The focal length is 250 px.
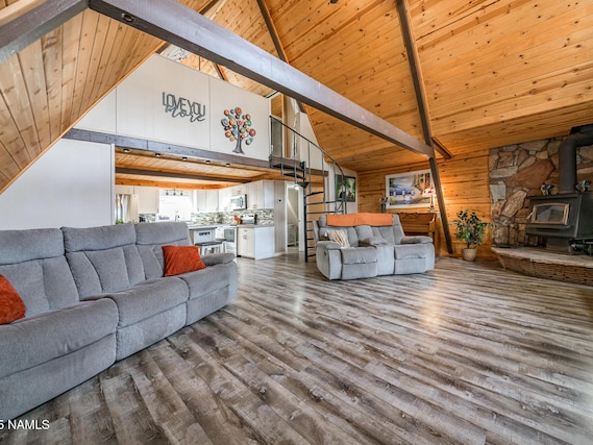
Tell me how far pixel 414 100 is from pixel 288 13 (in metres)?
2.74

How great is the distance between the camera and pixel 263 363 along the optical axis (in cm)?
177

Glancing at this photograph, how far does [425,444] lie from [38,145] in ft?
12.7

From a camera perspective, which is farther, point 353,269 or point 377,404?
point 353,269

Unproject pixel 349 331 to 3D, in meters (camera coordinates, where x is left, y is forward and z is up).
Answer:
(-0.48, 2.22, -0.99)

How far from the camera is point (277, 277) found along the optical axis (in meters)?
4.23

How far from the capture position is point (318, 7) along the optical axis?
407 centimetres

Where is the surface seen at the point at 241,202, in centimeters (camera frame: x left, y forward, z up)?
(147, 665, 53)

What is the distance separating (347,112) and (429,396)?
289 cm

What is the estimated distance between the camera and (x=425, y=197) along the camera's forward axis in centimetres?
628

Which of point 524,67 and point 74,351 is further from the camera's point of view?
point 524,67

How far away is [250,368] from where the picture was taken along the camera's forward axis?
171 cm

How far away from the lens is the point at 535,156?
4.84m

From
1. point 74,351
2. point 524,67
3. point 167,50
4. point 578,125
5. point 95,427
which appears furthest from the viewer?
point 167,50

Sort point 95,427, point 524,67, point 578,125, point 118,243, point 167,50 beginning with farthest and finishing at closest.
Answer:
point 167,50 → point 578,125 → point 524,67 → point 118,243 → point 95,427

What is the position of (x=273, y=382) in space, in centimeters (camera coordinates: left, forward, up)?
(14, 155, -101)

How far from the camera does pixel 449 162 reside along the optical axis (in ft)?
19.3

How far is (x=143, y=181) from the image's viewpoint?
6.26 meters

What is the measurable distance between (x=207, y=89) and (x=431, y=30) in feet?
12.0

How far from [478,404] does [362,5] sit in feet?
16.0

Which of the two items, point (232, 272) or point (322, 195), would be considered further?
point (322, 195)

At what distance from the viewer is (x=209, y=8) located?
5.03 m

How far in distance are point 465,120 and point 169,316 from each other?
17.1ft
